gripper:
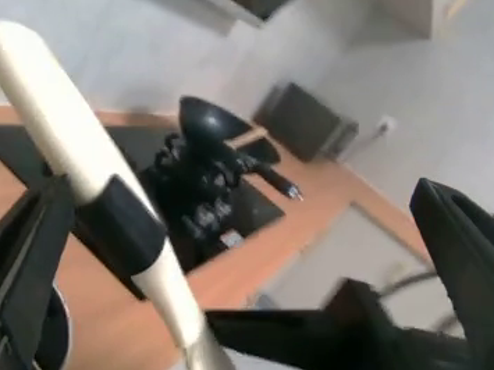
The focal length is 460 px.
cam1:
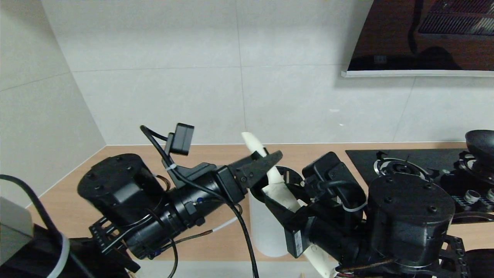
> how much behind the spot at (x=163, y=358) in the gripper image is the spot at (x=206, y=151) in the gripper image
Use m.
0.32 m
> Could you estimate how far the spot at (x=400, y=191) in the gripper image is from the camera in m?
1.71 m
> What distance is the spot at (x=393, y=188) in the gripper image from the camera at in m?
1.72 m
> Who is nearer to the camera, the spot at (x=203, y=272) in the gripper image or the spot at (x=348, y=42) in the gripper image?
The spot at (x=203, y=272) in the gripper image
